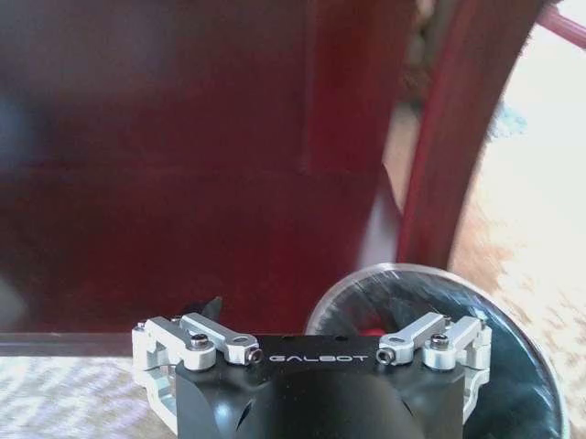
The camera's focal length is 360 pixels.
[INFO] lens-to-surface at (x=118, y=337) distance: 55.9 centimetres
